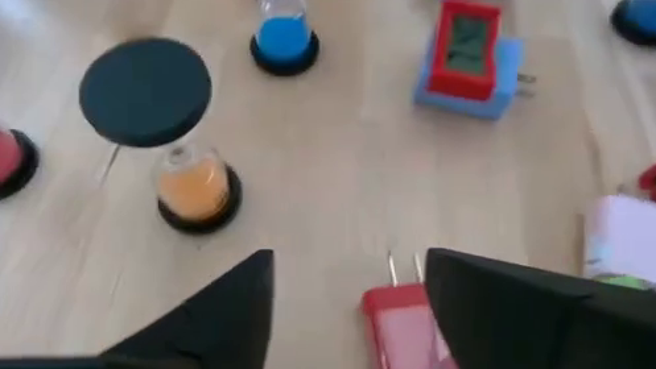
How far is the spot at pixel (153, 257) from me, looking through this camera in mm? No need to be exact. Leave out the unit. 222
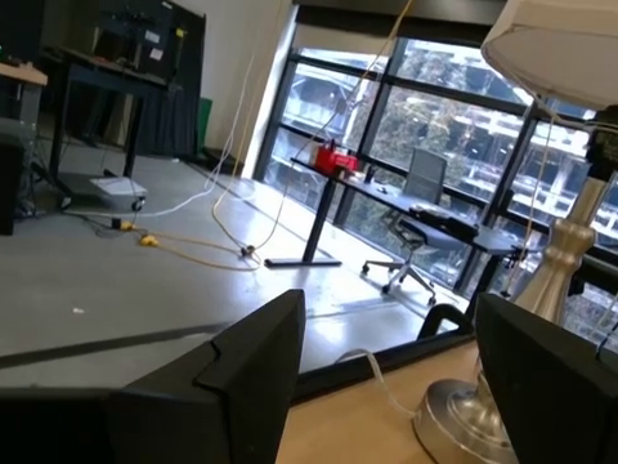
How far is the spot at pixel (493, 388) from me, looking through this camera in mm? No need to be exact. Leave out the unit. 90
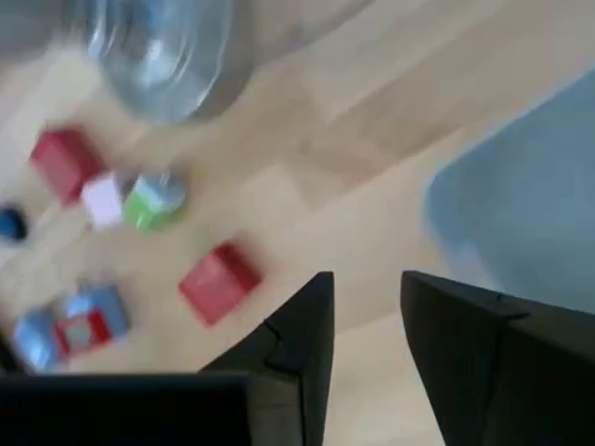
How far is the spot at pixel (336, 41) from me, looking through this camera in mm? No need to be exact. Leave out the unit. 257
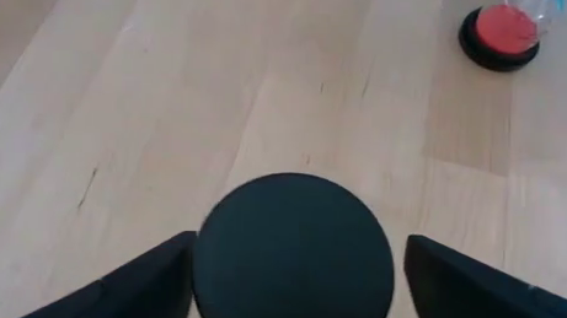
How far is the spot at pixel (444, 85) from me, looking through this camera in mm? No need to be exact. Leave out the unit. 242
